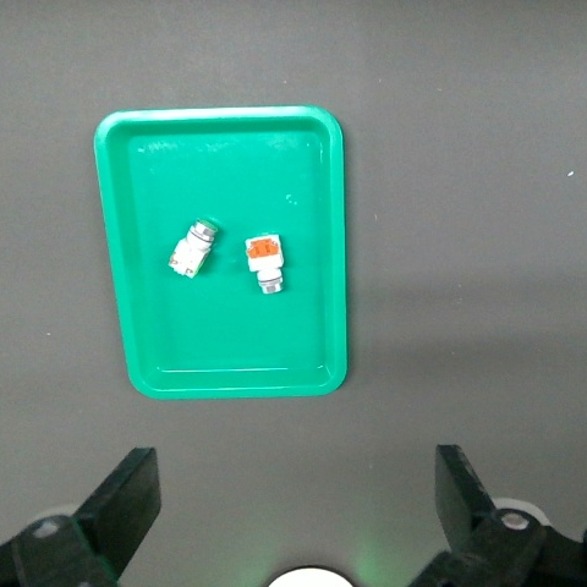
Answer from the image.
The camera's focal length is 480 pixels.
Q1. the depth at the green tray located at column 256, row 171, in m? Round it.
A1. 0.53 m

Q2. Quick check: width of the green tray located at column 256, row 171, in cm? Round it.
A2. 26 cm

